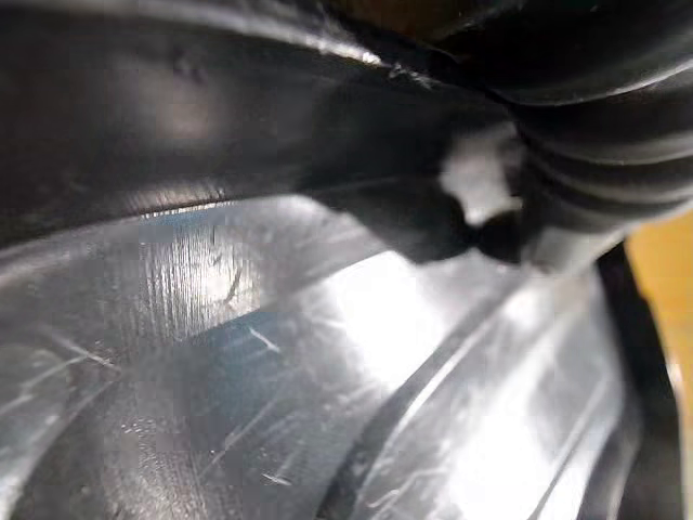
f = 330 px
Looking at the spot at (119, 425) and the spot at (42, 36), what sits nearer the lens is the spot at (42, 36).
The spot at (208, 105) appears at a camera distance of two inches.
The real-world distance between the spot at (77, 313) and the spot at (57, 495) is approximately one inch.
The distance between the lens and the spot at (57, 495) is two inches.
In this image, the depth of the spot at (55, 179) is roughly two inches.
